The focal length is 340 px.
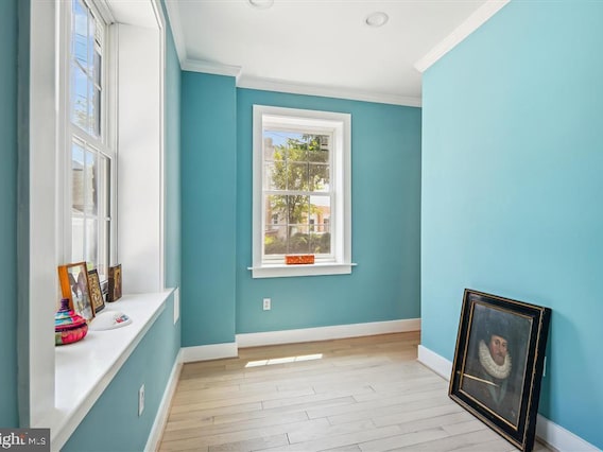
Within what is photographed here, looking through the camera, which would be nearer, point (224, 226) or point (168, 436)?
point (168, 436)

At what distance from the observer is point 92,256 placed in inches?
67.4

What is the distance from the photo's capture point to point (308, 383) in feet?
8.20

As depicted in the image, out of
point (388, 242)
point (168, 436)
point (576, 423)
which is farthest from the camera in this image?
point (388, 242)

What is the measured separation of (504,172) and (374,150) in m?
1.74

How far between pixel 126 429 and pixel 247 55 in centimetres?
266

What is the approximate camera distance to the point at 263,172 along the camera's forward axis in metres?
3.50

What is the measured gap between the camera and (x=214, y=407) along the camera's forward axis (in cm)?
220

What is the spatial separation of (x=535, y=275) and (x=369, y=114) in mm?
2383

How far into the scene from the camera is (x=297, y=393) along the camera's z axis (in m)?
2.36

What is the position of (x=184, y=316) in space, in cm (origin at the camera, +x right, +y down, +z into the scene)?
(-100, 78, 298)

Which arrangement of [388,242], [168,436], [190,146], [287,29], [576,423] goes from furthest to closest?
[388,242] → [190,146] → [287,29] → [168,436] → [576,423]

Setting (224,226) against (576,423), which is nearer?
(576,423)

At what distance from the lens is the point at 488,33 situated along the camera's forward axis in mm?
2155

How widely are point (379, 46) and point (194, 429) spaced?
114 inches

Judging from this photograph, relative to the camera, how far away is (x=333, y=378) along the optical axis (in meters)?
2.58

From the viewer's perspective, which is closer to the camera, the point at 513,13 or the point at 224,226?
the point at 513,13

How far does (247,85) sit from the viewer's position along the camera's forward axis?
3.30 meters

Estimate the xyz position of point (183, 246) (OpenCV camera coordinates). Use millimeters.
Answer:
(-1008, 177, 2968)

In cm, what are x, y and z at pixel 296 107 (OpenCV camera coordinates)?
(-4, -119, 344)

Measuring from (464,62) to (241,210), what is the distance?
2.21 m

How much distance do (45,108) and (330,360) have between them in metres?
2.74

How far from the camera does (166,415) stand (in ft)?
6.83
